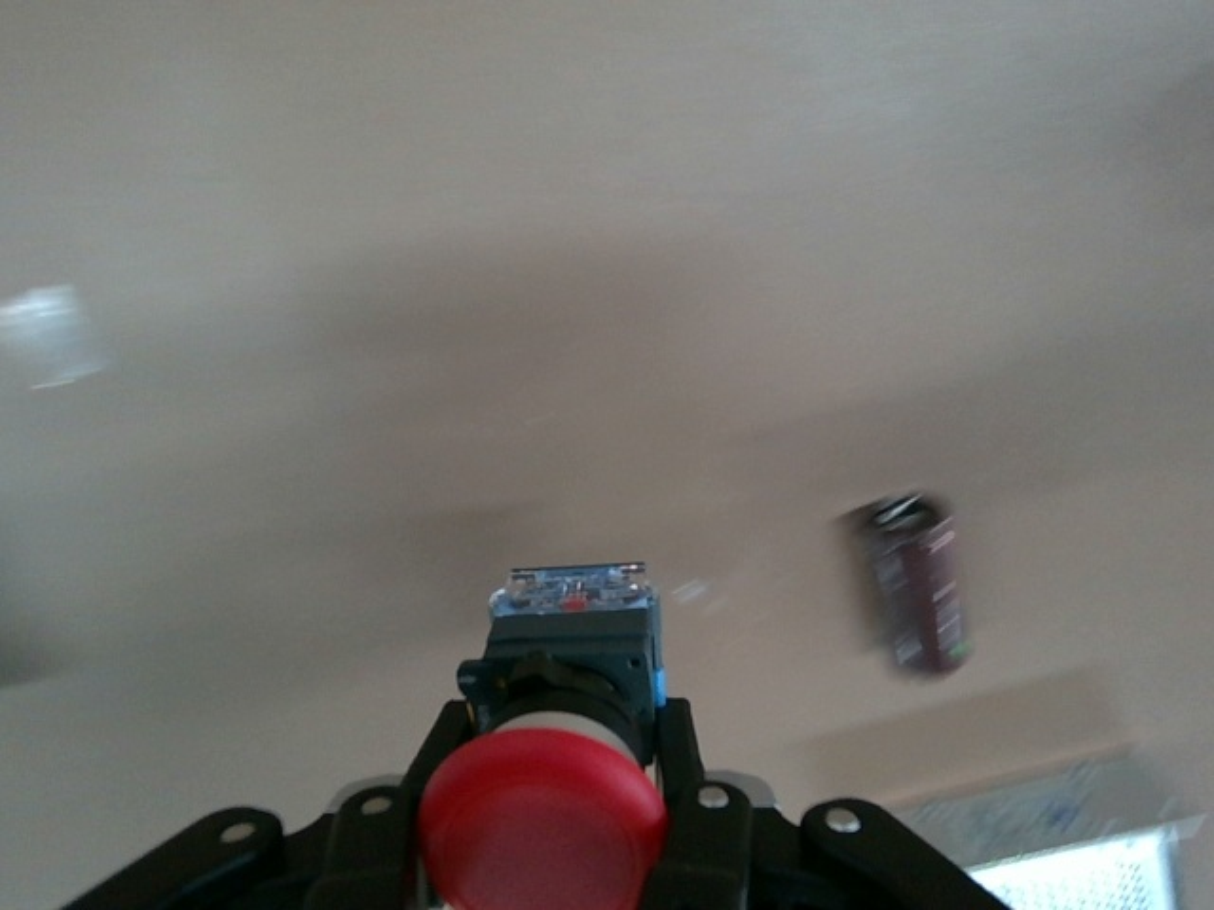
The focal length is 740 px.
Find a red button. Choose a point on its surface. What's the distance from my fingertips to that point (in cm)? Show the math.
Where the fingertips would meet: pixel (566, 741), depth ≈ 16.4 cm
Red button: pixel (537, 819), depth ≈ 10.5 cm
Ahead = object depth − fingertip depth = 10.5 − 16.4 = -5.9 cm
Right of the fingertips ≈ 0.0 cm
Down from the fingertips ≈ -1.1 cm
Straight-line distance = √(ahead² + right² + down²) = √((-5.9)² + 0.0² + (-1.1)²) = 6.0 cm
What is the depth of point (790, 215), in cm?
23.8
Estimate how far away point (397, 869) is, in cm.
9.3
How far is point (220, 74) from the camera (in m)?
0.226
